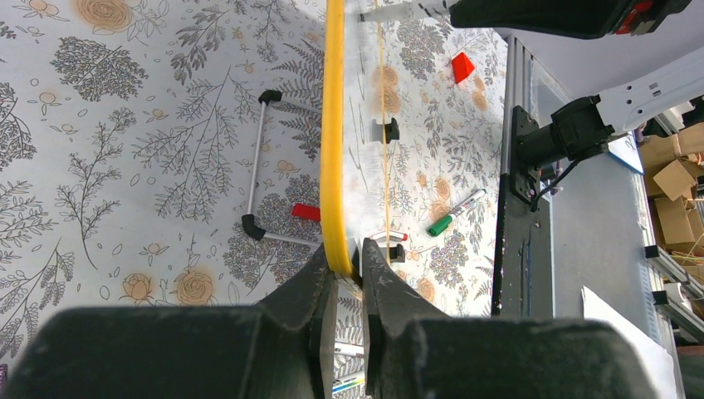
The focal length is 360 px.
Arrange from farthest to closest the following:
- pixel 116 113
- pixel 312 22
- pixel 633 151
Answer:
1. pixel 633 151
2. pixel 312 22
3. pixel 116 113

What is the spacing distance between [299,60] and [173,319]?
419mm

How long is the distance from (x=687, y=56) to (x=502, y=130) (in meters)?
0.250

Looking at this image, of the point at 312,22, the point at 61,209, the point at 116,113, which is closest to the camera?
the point at 61,209

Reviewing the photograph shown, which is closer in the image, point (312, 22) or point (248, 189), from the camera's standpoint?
point (248, 189)

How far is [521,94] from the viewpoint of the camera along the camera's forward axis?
2.324 ft

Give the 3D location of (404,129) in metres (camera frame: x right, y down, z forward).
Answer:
(0.068, -0.099, 0.478)

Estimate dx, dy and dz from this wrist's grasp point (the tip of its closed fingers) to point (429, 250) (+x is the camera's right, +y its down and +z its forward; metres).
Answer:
(0.095, 0.039, 0.287)

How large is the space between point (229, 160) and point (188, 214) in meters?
0.064

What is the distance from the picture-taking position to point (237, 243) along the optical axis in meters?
0.308

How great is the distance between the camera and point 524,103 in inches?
27.67

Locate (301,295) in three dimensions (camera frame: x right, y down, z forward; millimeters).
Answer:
(-13, 22, 86)

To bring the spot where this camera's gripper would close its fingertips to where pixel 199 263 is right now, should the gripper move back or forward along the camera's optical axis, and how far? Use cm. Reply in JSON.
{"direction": "forward", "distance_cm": 13.7}

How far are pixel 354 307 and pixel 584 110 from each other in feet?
1.461

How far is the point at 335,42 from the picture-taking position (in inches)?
4.61

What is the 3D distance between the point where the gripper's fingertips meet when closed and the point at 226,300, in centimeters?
18.3

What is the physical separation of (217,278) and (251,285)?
0.095 ft

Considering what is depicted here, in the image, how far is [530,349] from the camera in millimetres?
31

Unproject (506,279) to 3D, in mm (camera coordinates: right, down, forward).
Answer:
(216, 108, 502)

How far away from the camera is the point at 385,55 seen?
0.506 metres

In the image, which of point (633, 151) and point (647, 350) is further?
point (633, 151)

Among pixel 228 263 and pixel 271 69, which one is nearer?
pixel 228 263

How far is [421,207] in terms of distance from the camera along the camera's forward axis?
45.0cm

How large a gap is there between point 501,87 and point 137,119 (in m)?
0.617

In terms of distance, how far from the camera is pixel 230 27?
0.371m

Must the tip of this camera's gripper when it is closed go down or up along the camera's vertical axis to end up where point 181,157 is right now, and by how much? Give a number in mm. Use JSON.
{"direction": "up", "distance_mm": 58}

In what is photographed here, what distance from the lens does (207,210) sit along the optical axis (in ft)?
0.991
